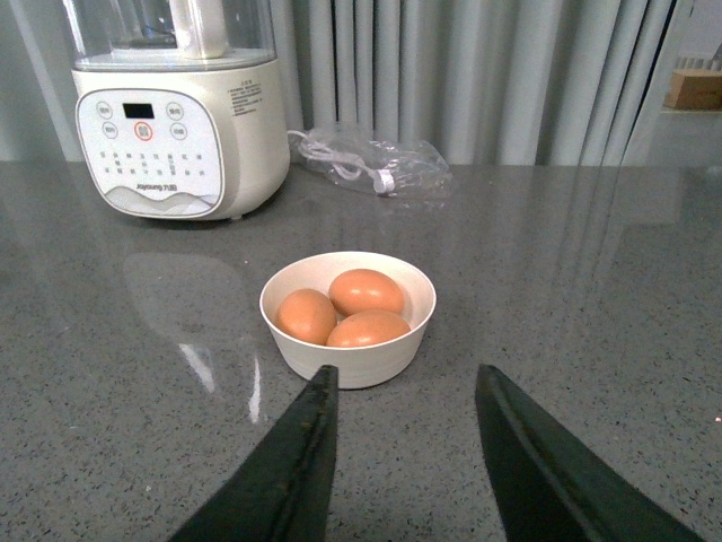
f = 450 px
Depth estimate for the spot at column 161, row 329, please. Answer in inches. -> Its depth is about 13.8 in.
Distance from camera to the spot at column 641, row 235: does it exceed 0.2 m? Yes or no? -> yes
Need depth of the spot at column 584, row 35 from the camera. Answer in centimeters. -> Its depth is about 62.5 cm.
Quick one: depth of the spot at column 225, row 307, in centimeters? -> It's 37.7 cm away.
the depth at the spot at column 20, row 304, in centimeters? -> 38.4 cm.
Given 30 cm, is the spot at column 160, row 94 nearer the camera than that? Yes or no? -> no
